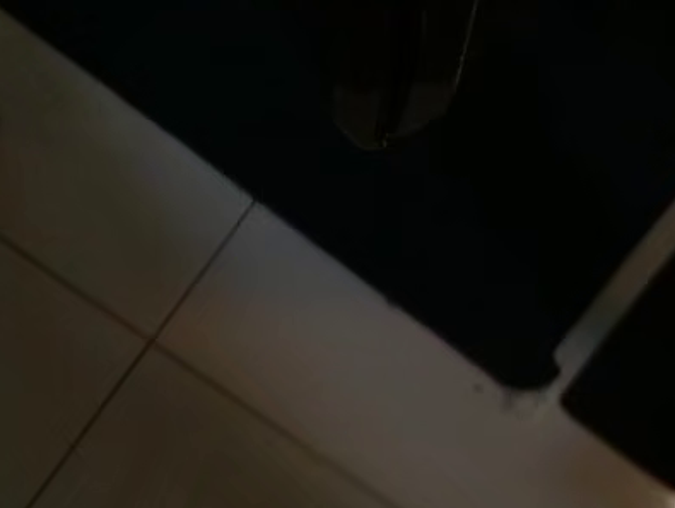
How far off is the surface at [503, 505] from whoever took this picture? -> 76 centimeters
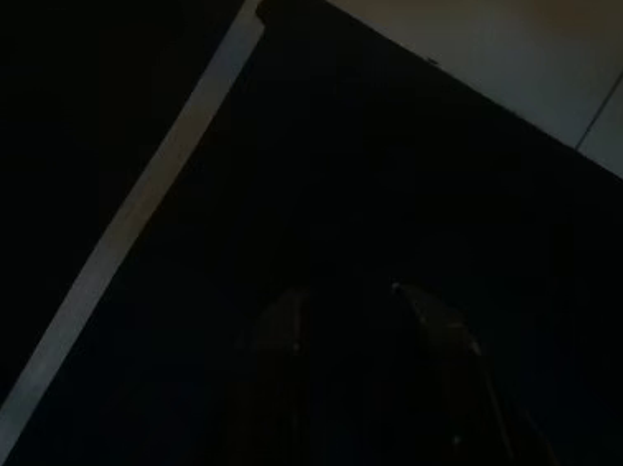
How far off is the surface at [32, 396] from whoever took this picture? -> 68 centimeters
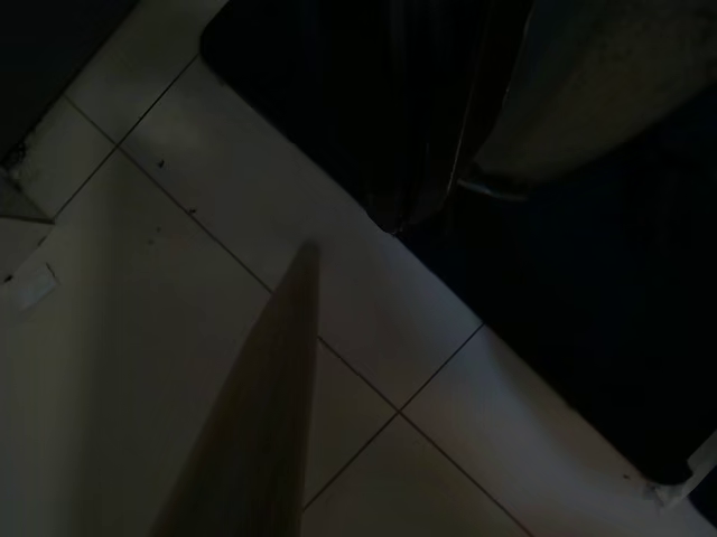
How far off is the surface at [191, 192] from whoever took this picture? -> 68 centimeters
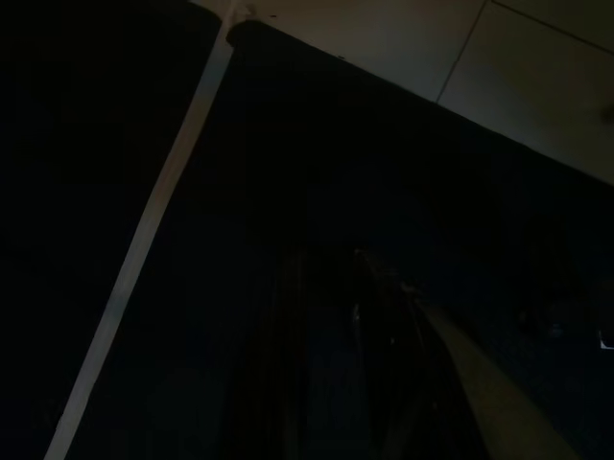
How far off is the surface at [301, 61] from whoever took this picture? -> 62 centimeters
